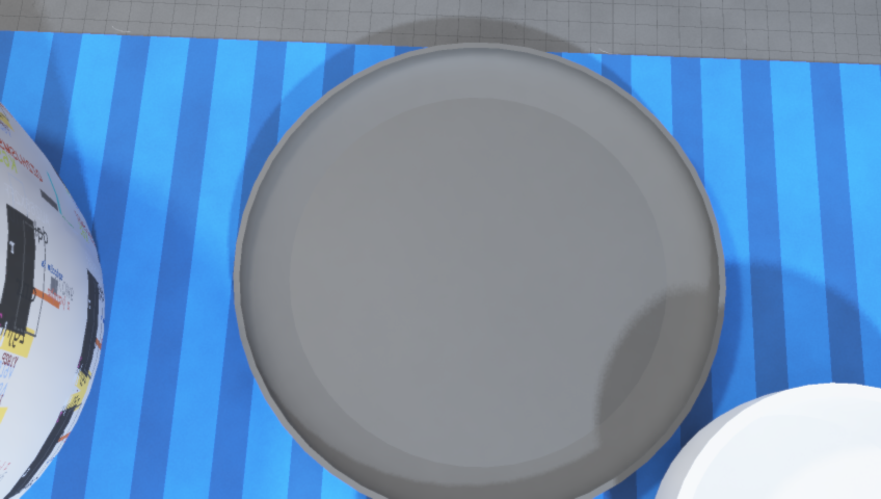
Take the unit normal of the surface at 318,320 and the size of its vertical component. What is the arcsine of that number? about 90 deg
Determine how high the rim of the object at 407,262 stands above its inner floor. about 1.3 centimetres
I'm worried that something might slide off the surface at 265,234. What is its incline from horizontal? about 25 deg
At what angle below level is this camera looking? about 76 deg
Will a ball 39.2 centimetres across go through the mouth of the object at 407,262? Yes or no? no
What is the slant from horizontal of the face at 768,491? about 0 deg
